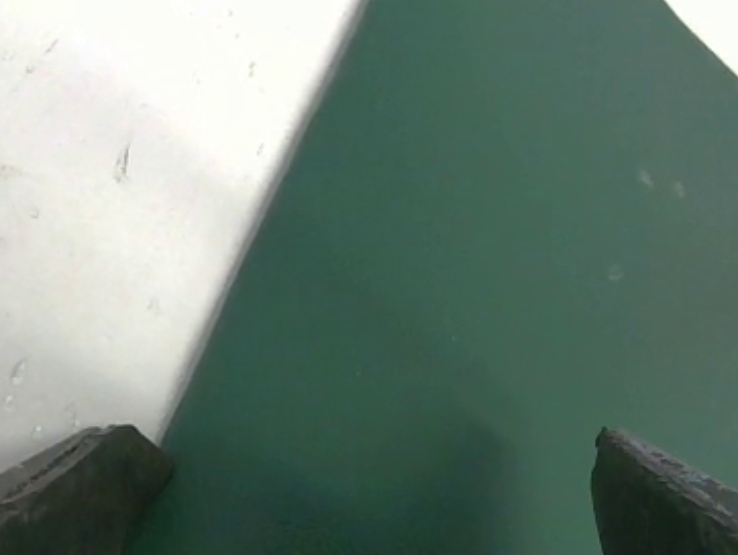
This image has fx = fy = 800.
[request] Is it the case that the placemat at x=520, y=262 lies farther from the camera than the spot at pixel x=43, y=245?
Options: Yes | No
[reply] Yes
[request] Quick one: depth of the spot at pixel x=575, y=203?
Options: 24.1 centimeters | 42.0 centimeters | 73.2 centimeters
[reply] 24.1 centimeters
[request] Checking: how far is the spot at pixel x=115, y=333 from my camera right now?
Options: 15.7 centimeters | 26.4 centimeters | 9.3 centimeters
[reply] 15.7 centimeters
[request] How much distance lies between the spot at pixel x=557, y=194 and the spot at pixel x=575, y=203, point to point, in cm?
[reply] 0.7 centimeters.
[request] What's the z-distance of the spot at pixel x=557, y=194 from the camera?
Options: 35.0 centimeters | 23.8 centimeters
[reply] 23.8 centimeters
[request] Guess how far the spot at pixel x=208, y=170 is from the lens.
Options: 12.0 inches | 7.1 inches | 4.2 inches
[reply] 7.1 inches
